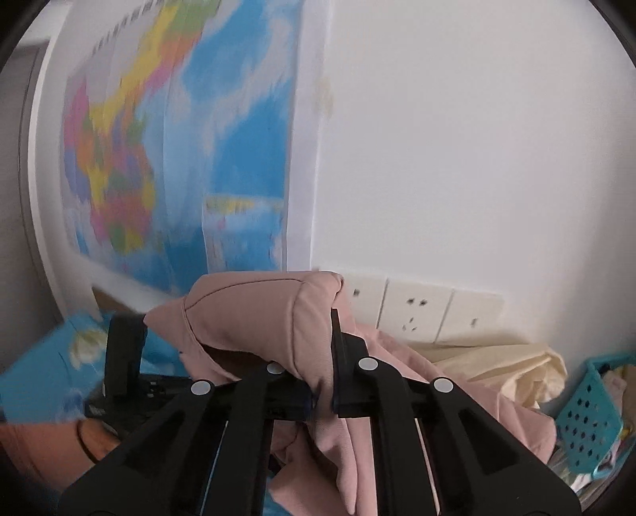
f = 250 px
lens-to-point (456, 182) distance (m):
0.210
the world map @ (159, 151) z distance from camera (m):
0.304
farther-by point (458, 225) vs point (256, 382) (m):
0.143
